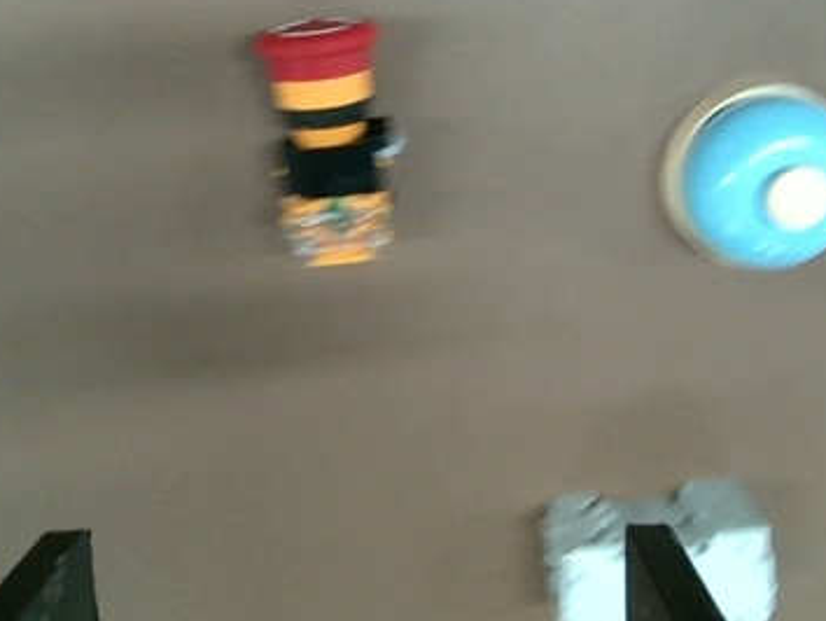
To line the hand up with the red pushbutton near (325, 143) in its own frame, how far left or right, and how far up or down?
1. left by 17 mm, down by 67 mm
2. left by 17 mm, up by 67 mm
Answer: 2
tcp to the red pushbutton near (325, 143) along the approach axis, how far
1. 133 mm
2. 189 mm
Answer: 1
